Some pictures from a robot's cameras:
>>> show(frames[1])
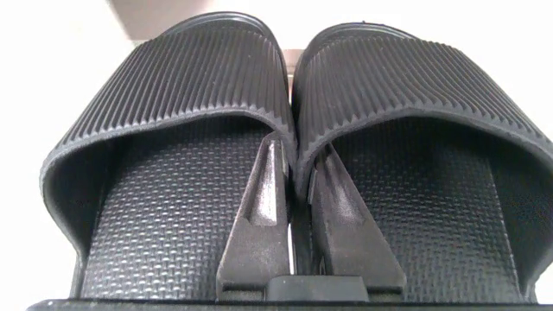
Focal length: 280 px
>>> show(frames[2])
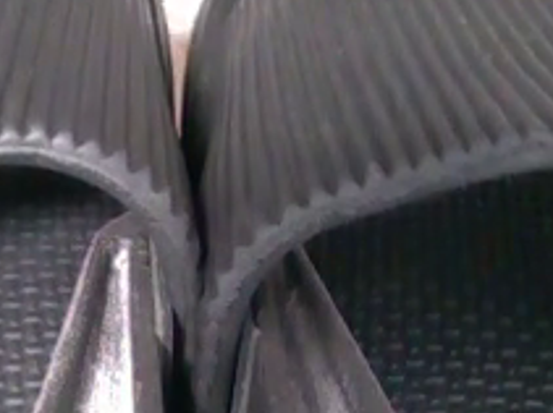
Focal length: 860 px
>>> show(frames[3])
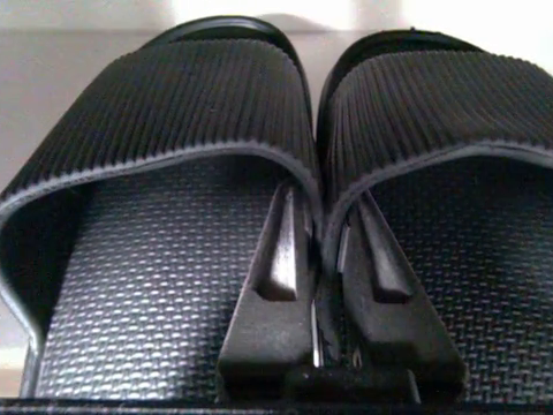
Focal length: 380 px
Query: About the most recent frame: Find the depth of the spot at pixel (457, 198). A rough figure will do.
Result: 18 centimetres
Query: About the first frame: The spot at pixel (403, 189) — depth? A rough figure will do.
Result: 14 centimetres
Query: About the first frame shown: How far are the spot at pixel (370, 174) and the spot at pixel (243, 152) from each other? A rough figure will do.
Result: 6 centimetres
